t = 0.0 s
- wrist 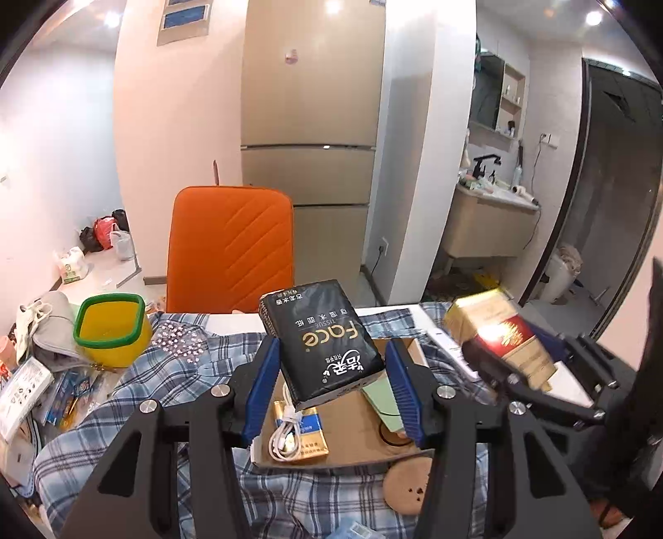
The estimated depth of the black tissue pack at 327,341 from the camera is 0.12 m.
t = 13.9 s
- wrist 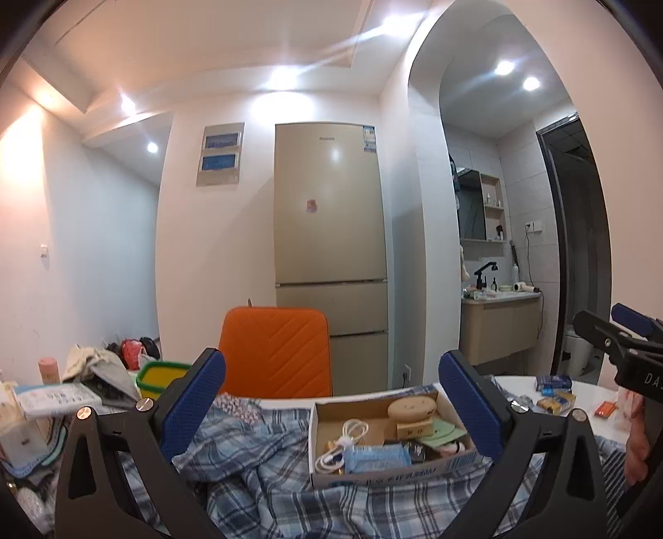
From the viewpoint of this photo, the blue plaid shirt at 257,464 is 0.26 m away.
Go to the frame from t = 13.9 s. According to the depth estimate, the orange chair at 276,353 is 0.70 m from the camera.
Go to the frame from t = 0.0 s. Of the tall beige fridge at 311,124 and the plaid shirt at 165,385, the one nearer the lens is the plaid shirt.
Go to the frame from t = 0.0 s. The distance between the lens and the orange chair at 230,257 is 0.59 m.
